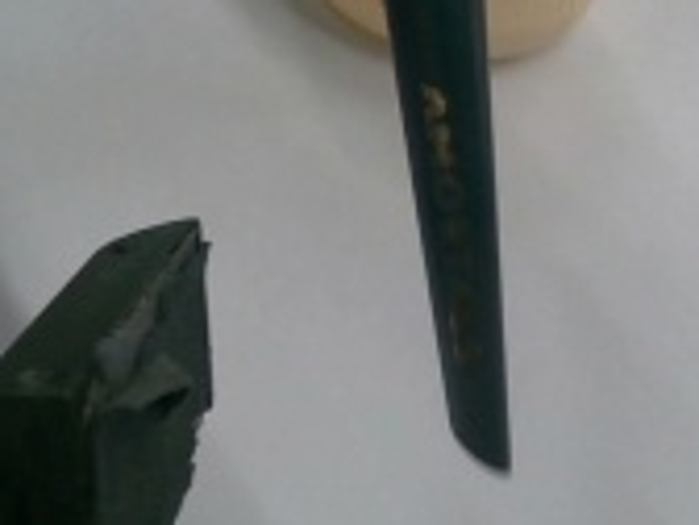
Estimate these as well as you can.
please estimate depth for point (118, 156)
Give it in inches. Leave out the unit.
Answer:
9.0
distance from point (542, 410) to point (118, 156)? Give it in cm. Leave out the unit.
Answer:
12.1
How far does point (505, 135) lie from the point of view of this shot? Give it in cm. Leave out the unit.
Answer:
26.4
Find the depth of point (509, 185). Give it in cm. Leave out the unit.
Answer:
25.2
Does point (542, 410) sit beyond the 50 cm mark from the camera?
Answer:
No.
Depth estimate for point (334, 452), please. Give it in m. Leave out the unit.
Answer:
0.194
